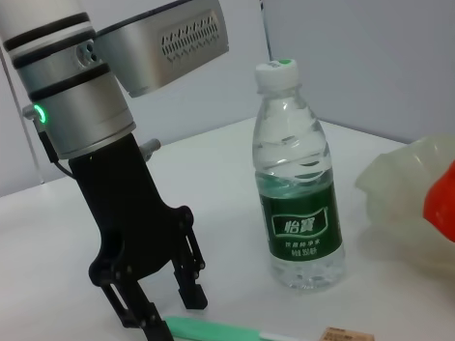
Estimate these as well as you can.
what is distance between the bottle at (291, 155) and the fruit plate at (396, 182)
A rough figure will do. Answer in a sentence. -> The Euclidean distance from the bottle at (291, 155) to the fruit plate at (396, 182) measures 15 centimeters.
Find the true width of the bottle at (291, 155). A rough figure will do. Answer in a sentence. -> The width of the bottle at (291, 155) is 6 centimeters.
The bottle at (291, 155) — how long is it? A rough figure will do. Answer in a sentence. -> At its longest, the bottle at (291, 155) measures roughly 18 centimeters.
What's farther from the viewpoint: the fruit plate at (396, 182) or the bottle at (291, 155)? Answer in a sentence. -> Comparing the bottle at (291, 155) and the fruit plate at (396, 182), the more distant object is the fruit plate.
